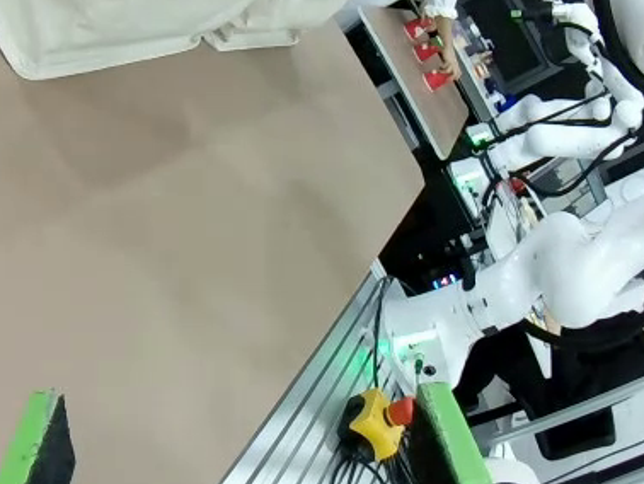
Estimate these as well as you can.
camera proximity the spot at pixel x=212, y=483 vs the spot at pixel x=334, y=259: the spot at pixel x=212, y=483
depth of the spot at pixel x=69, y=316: 13.8 in
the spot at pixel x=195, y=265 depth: 18.9 in
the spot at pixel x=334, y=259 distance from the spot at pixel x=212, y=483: 13.9 in
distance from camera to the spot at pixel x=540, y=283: 38.7 in
